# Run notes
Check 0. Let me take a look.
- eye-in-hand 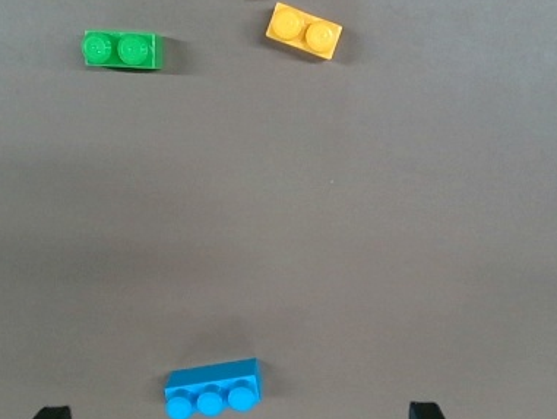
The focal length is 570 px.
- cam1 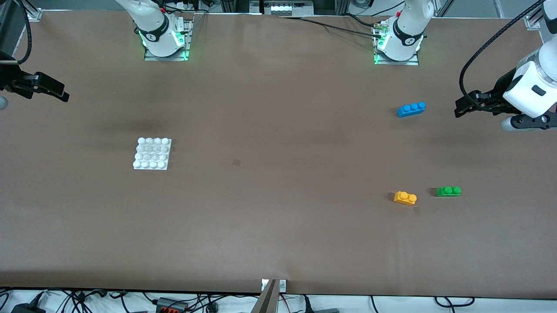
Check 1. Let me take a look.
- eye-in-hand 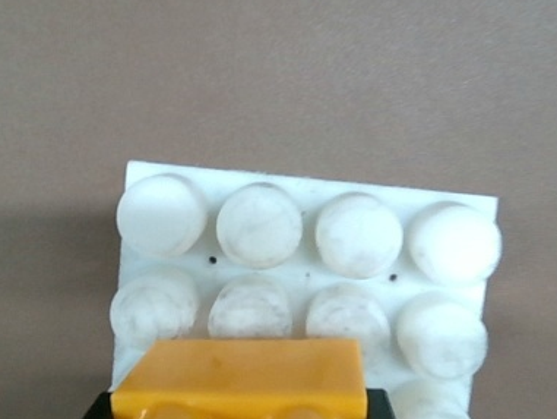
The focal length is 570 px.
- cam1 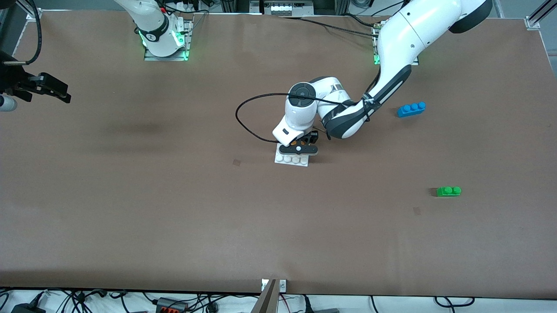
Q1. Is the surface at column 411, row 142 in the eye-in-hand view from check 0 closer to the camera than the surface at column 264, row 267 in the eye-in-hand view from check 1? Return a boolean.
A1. False

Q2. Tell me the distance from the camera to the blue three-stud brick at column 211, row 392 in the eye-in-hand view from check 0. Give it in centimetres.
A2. 56.8 cm.

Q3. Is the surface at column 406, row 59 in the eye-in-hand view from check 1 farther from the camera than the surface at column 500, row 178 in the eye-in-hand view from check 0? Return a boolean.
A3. False

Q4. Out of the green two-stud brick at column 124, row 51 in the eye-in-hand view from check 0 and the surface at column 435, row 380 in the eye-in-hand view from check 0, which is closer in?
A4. The green two-stud brick at column 124, row 51 in the eye-in-hand view from check 0.

